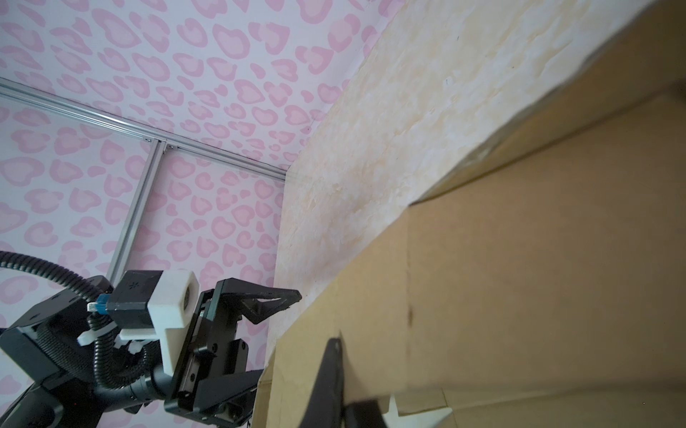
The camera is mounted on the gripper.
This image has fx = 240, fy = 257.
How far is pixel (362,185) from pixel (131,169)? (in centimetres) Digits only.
72.3
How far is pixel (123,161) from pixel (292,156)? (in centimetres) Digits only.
48.9
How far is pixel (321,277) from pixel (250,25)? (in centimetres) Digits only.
48.6
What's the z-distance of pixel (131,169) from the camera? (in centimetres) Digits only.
70.4
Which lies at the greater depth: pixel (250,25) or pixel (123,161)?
pixel (123,161)
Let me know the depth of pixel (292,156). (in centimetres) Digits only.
84.8
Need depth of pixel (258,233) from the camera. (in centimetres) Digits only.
84.7
